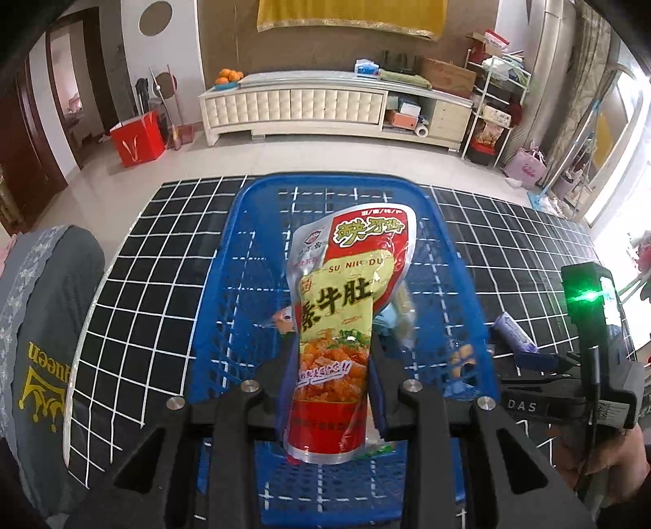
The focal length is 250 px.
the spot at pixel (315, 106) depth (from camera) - 1241 mm
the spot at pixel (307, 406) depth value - 97 mm
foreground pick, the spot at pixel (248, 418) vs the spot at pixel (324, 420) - the spot at pixel (248, 418)
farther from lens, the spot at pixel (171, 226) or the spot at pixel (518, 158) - the spot at pixel (518, 158)
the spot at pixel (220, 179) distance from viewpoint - 426 mm
